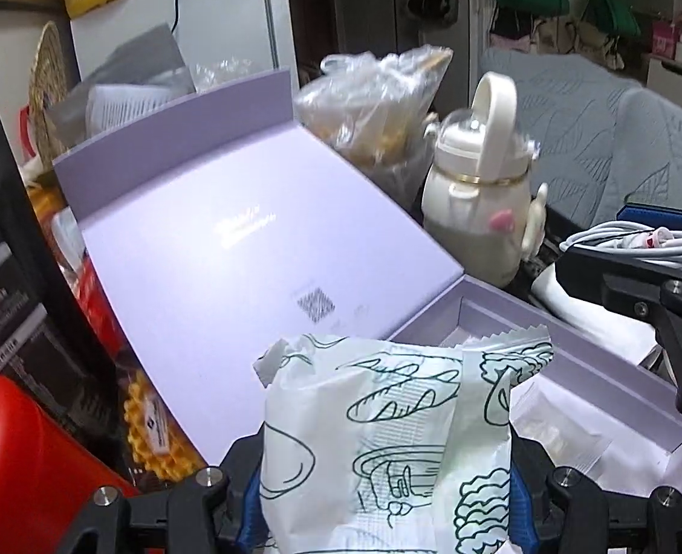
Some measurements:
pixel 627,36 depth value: 1405 mm
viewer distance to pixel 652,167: 356 mm
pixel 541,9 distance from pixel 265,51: 1436 mm
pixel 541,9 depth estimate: 1243 mm
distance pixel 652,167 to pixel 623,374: 359 mm
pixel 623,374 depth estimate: 191 mm
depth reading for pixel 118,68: 326 mm
